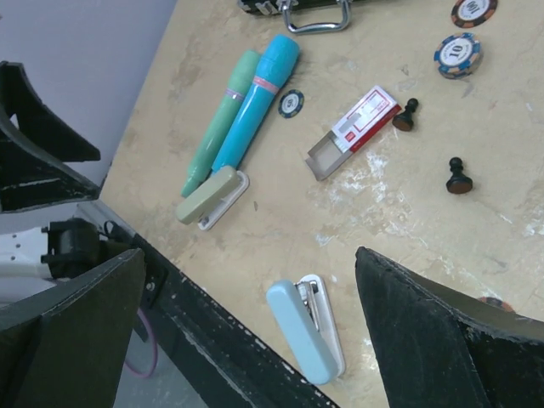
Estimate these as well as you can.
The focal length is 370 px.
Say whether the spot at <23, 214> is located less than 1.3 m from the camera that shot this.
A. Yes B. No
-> A
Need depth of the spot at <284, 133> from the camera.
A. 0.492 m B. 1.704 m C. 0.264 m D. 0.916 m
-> A
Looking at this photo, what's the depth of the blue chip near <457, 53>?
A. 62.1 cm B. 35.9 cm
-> B
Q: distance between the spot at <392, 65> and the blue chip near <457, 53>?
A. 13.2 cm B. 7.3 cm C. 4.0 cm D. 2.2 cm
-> B
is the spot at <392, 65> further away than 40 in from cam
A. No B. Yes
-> A
